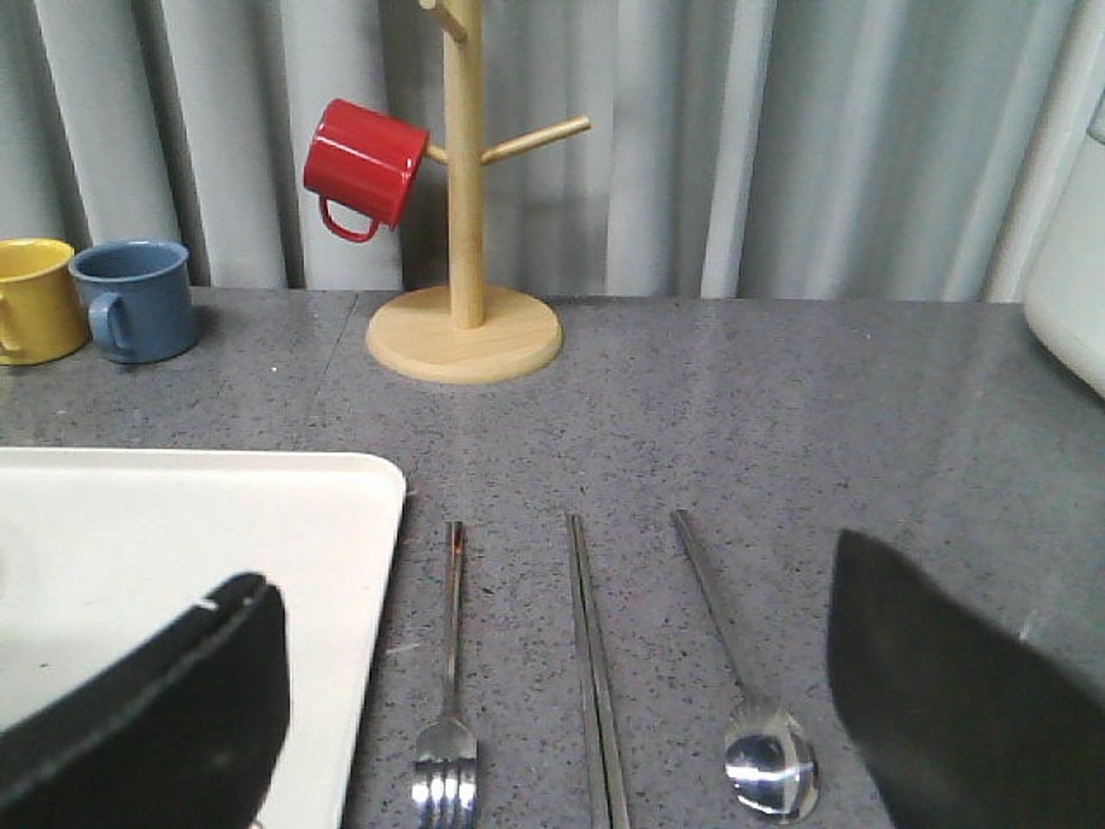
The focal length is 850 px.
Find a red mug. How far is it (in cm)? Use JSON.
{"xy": [365, 164], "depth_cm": 56.6}
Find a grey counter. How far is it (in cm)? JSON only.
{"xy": [829, 434], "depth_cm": 55.7}
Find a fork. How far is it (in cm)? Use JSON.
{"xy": [451, 693], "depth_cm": 36.9}
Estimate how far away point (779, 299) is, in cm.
74.9
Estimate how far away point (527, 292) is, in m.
0.748
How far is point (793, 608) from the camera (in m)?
0.421
